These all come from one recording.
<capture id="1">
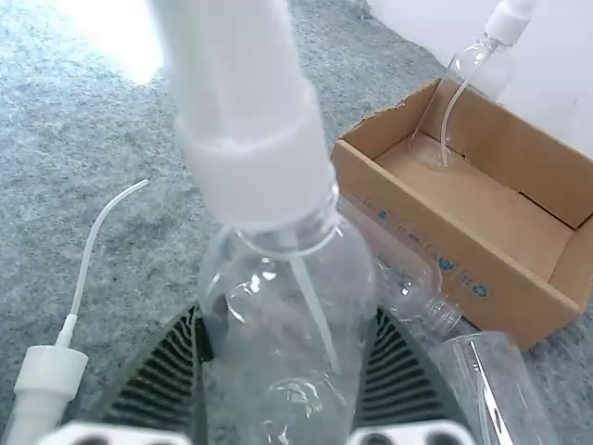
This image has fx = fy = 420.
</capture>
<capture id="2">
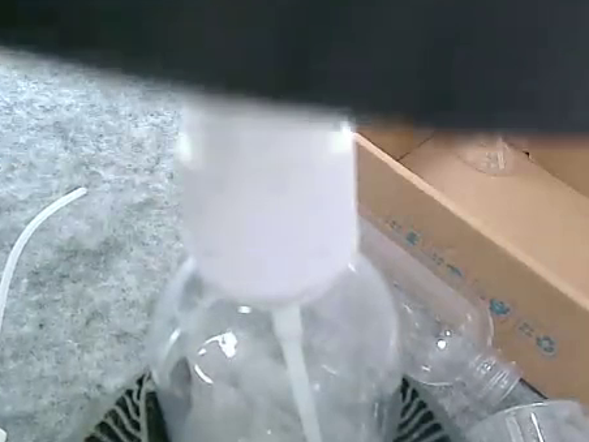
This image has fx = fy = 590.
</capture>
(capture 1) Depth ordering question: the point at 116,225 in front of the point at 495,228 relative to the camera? yes
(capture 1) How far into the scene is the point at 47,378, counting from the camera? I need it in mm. Roughly 164 mm from the viewpoint.
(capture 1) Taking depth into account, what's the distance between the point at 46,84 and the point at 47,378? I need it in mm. That's roughly 205 mm.
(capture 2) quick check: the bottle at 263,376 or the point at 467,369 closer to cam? The bottle at 263,376 is the nearer one.
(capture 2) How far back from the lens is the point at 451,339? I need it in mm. Approximately 244 mm.
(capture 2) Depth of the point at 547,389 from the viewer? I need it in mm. The depth is 247 mm.
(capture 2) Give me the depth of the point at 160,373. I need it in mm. The point at 160,373 sits about 113 mm away.
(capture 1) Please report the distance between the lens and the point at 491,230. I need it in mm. Approximately 301 mm.
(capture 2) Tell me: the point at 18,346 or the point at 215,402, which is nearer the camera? Going with the point at 215,402.
